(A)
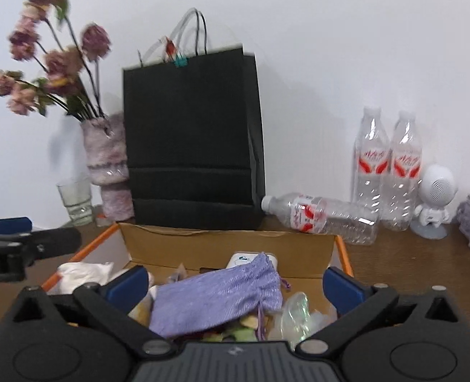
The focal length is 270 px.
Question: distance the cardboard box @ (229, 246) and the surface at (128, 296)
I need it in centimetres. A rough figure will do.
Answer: 26

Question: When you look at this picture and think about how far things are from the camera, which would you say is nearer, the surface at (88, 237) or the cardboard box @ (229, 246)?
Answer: cardboard box @ (229, 246)

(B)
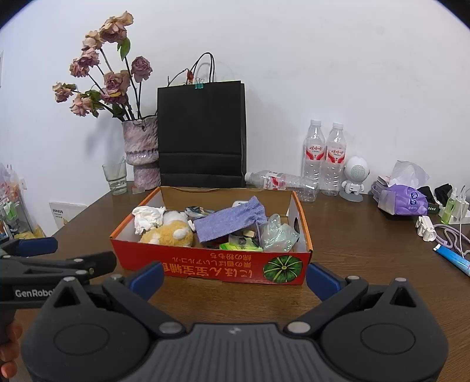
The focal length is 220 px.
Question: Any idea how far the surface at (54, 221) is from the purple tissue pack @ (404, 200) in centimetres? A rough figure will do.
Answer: 178

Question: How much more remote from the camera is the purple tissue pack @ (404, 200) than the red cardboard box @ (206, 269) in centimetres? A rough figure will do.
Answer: 13

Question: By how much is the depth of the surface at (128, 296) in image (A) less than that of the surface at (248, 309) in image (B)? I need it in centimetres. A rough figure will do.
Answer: 19

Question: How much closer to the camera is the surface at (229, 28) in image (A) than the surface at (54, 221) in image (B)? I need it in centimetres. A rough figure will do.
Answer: 61

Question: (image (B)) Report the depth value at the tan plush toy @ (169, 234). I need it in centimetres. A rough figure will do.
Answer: 38

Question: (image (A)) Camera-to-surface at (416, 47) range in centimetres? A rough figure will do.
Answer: 37

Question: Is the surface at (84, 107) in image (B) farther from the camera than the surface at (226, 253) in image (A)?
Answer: yep

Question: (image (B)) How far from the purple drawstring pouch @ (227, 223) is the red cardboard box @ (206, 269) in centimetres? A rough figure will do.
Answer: 11

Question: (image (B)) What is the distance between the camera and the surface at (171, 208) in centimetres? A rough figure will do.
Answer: 55

